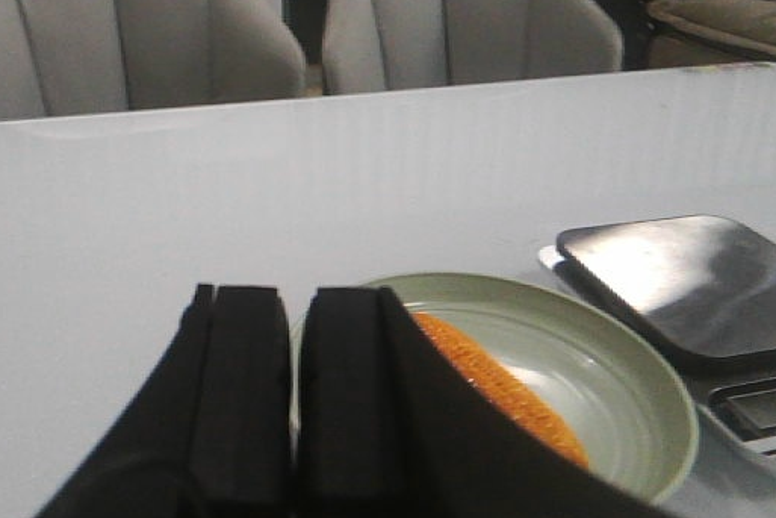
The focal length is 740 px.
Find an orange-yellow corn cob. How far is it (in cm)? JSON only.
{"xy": [525, 408], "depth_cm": 32.6}
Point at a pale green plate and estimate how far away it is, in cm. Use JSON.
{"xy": [622, 400], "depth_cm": 38.1}
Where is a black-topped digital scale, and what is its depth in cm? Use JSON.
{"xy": [693, 280], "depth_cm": 43.4}
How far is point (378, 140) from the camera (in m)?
0.770
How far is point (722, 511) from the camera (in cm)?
32.7
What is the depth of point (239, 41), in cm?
109.5
